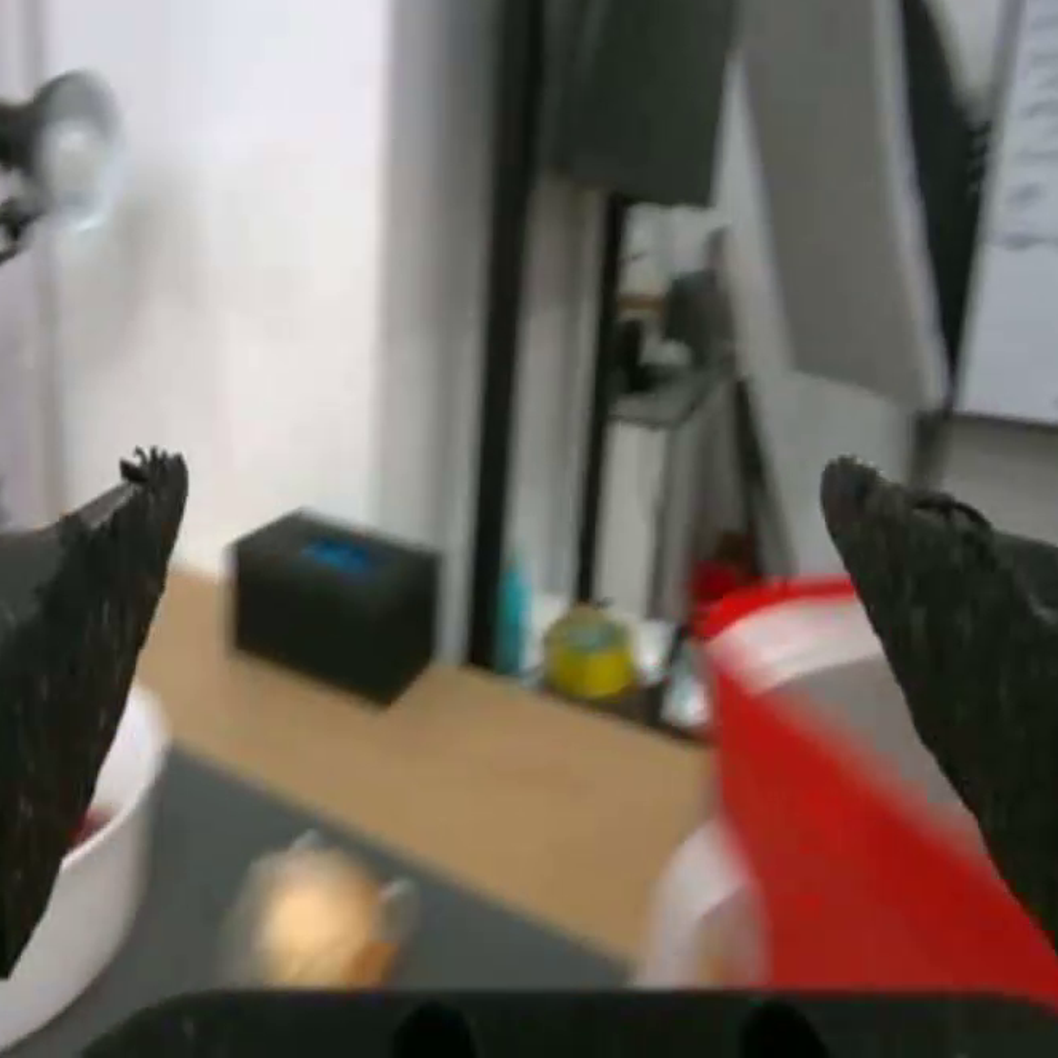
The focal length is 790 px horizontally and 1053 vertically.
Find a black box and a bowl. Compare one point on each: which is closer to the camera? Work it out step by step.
Black box: at (332, 600), depth ~ 77.7 cm
Bowl: at (99, 888), depth ~ 45.7 cm
Depths: 45.7 < 77.7
Closer: bowl
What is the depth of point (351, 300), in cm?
87.4
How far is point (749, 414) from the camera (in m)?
2.641
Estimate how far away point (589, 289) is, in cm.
151.7
